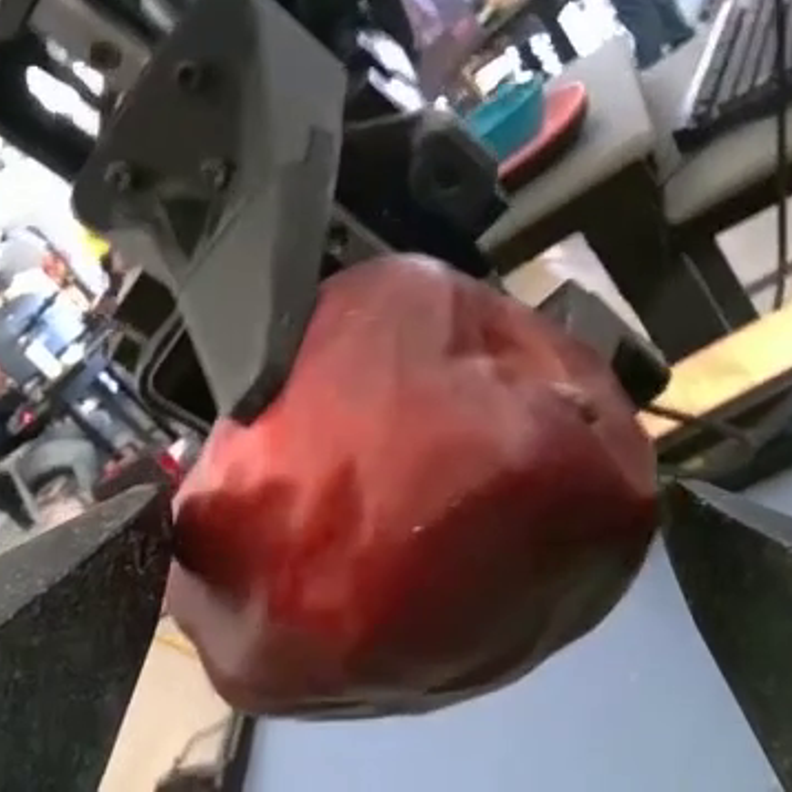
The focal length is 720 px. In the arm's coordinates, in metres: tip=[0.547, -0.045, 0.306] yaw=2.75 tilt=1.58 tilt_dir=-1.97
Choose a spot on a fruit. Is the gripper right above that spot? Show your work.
Fruit: pixel (410, 516)
Spot straight below the gripper: (428, 526)
Offset right in the image ≈ 0.005 m (as if seen from straight overhead; perspective puts the point's pixel left of the landing spot)
Offset up in the image ≈ -0.023 m
Image right, in the arm's axes = (cos(yaw), sin(yaw)) = (cos(2.75), sin(2.75)) = (-0.924, 0.382)
Image up, in the arm's axes = (-sin(yaw), cos(yaw)) = (-0.382, -0.924)
Move = offset right · image right + offset up · image up = 0.005 · (-0.924, 0.382) + (-0.023) · (-0.382, -0.924) = (0.004, 0.023) m
Goal = tip + move = (0.547, -0.045) + (0.004, 0.023) = (0.551, -0.022) m
Distance to move = √(0.004² + 0.023²) = 0.023 m
Lined up (within 0.02 m)? 0.023 ≥ 0.02, so no
